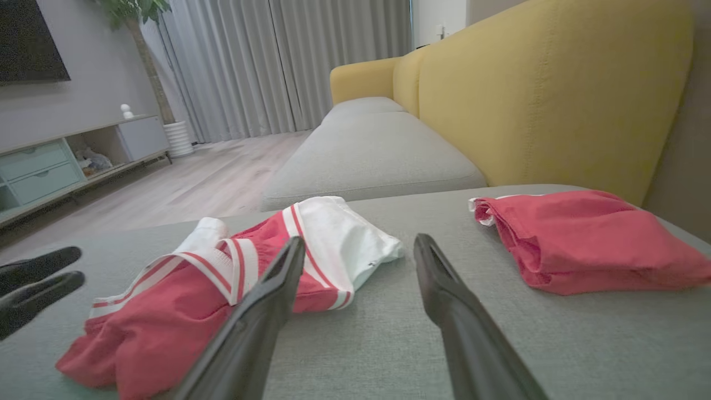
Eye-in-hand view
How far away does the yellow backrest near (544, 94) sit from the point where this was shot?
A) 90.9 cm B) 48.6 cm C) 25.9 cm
B

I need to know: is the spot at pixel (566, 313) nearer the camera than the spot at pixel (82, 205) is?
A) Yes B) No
A

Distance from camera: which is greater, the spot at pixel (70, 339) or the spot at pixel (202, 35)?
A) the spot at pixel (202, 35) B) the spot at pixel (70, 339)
A

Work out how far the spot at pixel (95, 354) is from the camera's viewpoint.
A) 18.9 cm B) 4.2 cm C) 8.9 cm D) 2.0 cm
A

